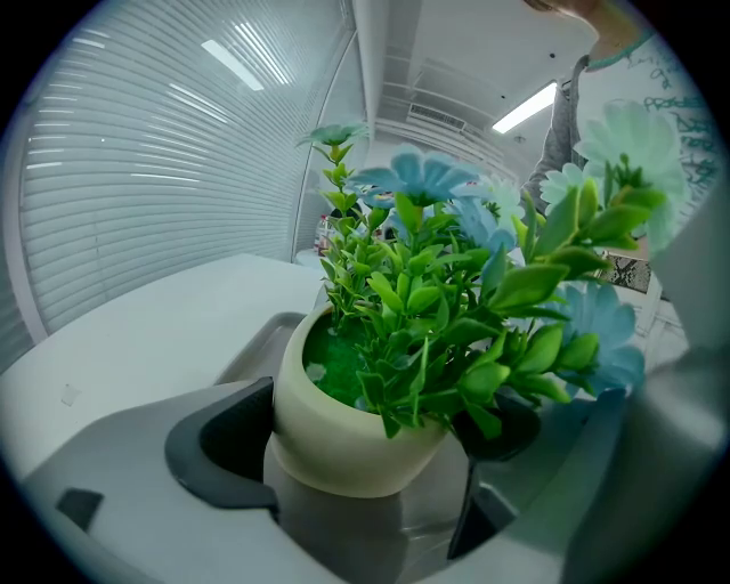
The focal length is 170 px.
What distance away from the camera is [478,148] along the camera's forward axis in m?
2.223

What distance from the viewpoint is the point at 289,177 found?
2.431 feet

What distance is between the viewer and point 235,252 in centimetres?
55.8

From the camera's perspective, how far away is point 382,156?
8.728 feet

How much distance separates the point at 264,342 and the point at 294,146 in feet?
3.168

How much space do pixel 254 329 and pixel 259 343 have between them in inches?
1.92

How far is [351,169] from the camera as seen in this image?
1.880m

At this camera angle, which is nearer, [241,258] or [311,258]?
[241,258]

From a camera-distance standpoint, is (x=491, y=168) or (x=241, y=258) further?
(x=491, y=168)

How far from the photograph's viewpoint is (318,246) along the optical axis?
3.181 feet

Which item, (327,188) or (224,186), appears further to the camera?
(327,188)

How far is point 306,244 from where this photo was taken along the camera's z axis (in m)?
1.221

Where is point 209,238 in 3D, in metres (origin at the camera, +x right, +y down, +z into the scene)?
(-0.491, -0.171, 0.418)

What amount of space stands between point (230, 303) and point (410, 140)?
3.858 metres

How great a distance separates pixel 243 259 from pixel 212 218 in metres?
0.178

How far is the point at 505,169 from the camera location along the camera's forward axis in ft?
7.559

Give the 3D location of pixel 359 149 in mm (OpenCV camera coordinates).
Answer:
(-78, -1950, 1940)

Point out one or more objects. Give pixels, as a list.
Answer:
- pot (343, 432)
